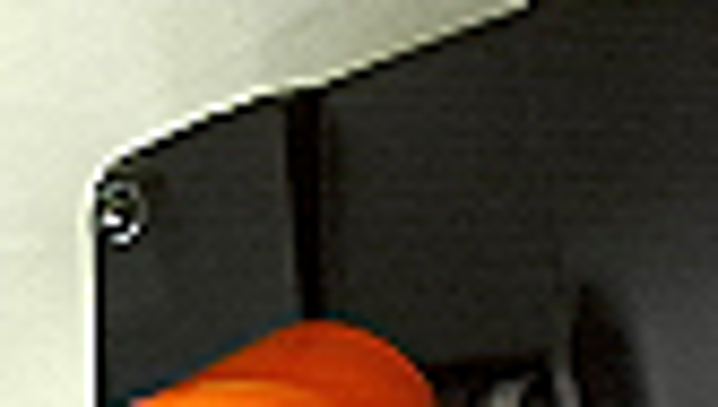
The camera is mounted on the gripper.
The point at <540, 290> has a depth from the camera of 476 millimetres.
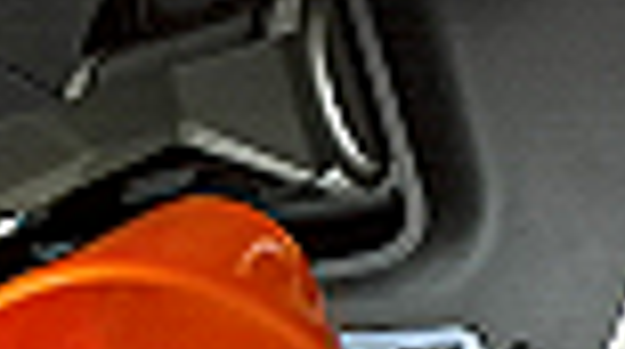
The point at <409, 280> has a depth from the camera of 443 millimetres.
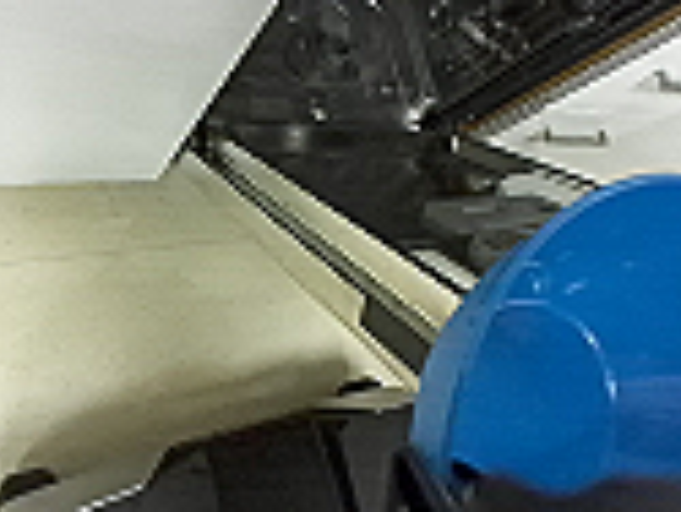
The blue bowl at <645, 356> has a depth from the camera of 220 millimetres.
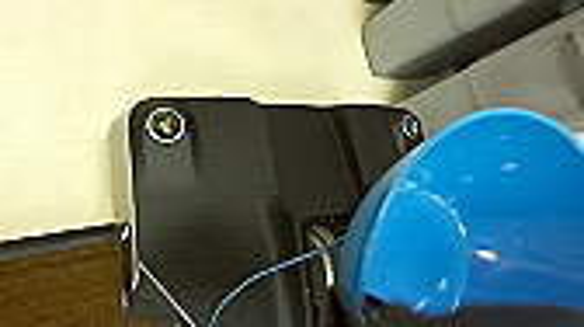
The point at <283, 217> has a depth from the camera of 493 millimetres.
